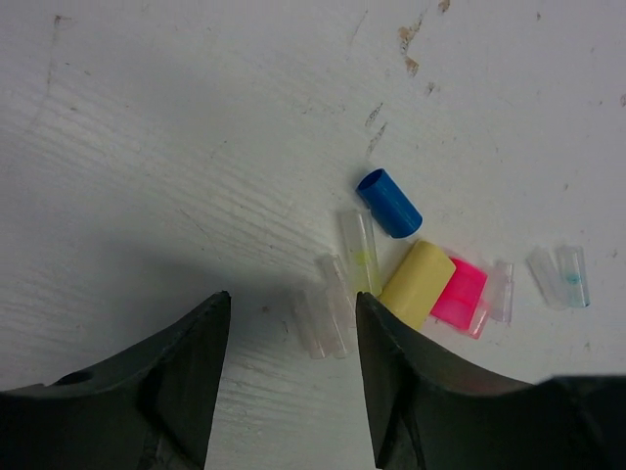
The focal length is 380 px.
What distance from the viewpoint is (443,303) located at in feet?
0.610

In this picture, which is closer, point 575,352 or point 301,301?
point 301,301

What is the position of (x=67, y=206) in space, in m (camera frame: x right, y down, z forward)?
(-0.084, -0.011, 0.126)

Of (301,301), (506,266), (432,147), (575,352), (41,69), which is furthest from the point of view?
(575,352)

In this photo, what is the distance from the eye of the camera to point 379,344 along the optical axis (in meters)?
0.107

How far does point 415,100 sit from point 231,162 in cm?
9.5

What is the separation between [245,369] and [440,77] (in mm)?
165

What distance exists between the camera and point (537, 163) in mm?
224

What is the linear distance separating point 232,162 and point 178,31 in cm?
5.0

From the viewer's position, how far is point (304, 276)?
0.165 metres

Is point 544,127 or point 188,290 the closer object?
point 188,290

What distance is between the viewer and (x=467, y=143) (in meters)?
0.199

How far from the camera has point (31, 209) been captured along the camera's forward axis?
12.2 centimetres

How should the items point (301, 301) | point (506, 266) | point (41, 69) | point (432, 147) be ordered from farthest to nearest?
point (506, 266) > point (432, 147) > point (301, 301) > point (41, 69)

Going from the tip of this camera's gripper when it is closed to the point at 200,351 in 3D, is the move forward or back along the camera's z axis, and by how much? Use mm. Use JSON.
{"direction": "back", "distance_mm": 43}

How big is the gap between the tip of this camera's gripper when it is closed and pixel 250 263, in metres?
0.025

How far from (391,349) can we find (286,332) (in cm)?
7.9

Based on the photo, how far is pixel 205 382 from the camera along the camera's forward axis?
11.1cm

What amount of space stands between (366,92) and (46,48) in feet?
0.393

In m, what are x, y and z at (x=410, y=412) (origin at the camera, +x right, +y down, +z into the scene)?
(0.018, 0.035, 0.076)

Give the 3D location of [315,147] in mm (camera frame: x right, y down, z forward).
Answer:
(-2, -39, 162)

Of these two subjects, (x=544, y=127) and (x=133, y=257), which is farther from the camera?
(x=544, y=127)

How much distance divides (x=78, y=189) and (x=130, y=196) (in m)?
0.016

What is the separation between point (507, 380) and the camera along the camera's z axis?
0.071 meters

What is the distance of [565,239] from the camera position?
0.789 ft

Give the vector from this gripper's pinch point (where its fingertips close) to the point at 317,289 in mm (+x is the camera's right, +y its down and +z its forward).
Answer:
(7, -2, 19)

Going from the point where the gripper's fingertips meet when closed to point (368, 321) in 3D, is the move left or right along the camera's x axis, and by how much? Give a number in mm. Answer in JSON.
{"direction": "right", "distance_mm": 24}
